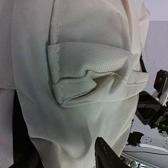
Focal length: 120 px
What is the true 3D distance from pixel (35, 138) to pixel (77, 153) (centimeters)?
Just about 3.8 centimeters.
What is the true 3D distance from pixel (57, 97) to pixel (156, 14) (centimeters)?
Just about 87.0 centimeters.
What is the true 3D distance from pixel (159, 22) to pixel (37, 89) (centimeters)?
Just about 95.7 centimeters.
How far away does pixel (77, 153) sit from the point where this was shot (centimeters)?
Pixel (77, 153) sits about 8.7 centimeters away.
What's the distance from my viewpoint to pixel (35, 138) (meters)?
It's roughly 0.069 meters from the lens.
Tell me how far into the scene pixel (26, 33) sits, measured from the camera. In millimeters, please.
Around 66 millimeters.
